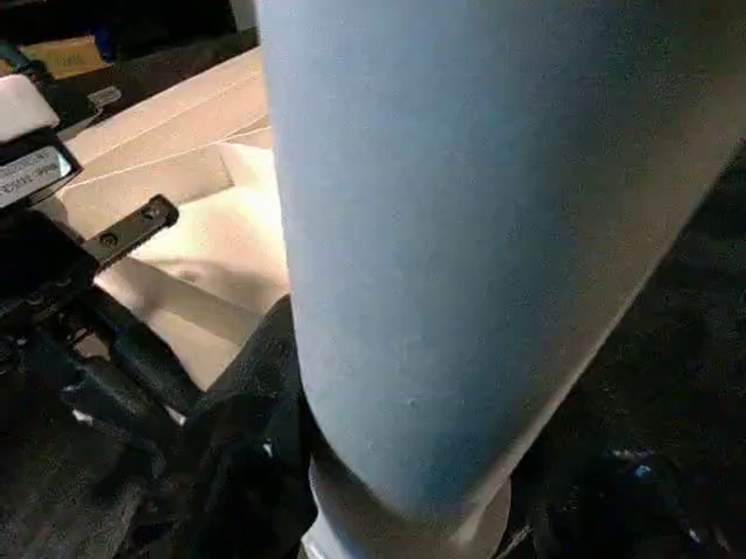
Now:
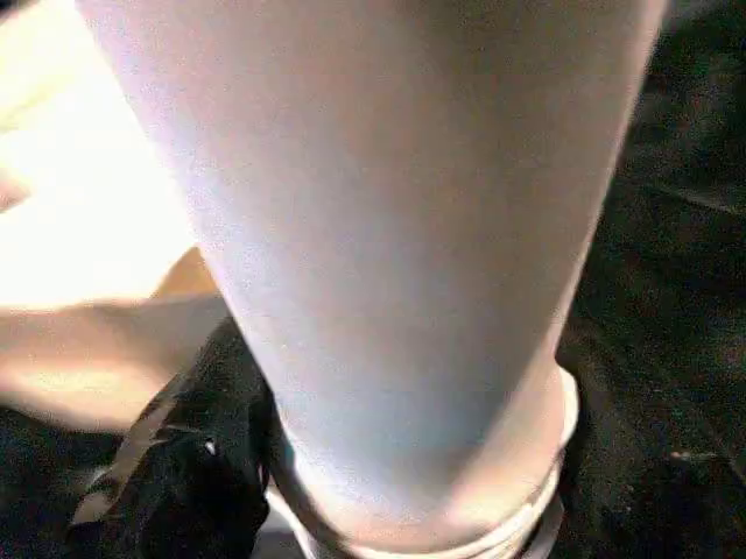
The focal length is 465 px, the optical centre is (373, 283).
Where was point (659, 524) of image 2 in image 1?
out of view
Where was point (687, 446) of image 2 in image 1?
on the gripper
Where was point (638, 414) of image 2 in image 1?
on the gripper
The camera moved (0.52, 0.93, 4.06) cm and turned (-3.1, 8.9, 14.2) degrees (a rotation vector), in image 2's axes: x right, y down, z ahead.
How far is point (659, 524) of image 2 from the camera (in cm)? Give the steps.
Same point in image 1: out of view, so can't triangulate
Estimated depth ≈ 5.9 cm
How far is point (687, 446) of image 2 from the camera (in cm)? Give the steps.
Same point in image 1: it moves with the camera, so can't triangulate
Estimated depth ≈ 6.0 cm
